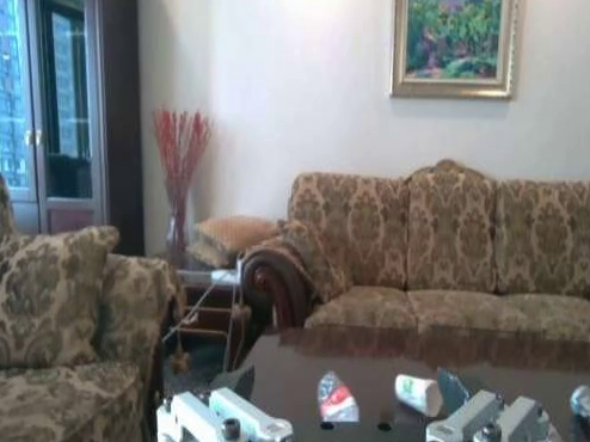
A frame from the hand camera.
Input: How far is point (93, 345) from me, looking through this camera?
Output: About 137 cm
Input: How far is it from point (127, 86) over to point (96, 50)?
Output: About 28 cm
Input: Give me the range from the camera to point (278, 244).
Output: About 201 cm
Input: Hey, which is nearer the camera, point (278, 295) or point (96, 50)?
Output: Point (278, 295)
Input: Along the viewing direction, how far away is point (48, 166)?
Output: About 269 cm
Input: How far would I have to move to get from point (278, 295) to point (278, 244) in a straight line?
Output: About 22 cm
